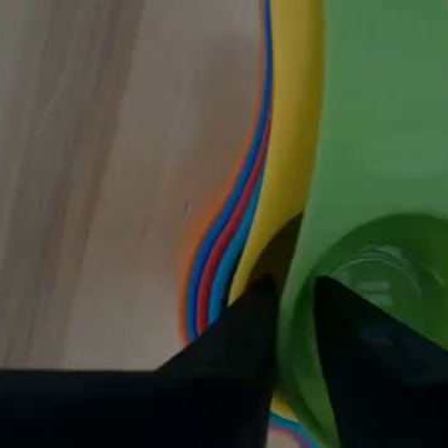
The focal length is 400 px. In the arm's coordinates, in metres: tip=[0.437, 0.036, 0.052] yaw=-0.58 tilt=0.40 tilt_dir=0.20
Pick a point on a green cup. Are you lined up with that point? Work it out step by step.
Green cup: at (412, 187)
Going straight down, the gripper lands at: (249, 265)
Error right in the picture ≈ 0.023 m
Error up in the picture ≈ 0.029 m
Picture right, in the arm's axes = (cos(yaw), sin(yaw)) = (cos(-0.58), sin(-0.58)) = (0.836, -0.548)
Picture up, in the arm's axes = (-sin(yaw), cos(yaw)) = (0.548, 0.836)
Move = error right × picture right + error up × picture up = 0.023 × (0.836, -0.548) + 0.029 × (0.548, 0.836) = (0.035, 0.012) m
Goal = tip + move = (0.437, 0.036) + (0.035, 0.012) = (0.472, 0.048) m
Distance to move = √(0.035² + 0.012²) = 0.037 m
Lined up (within 0.02 m)? 0.037 ≥ 0.02, so no
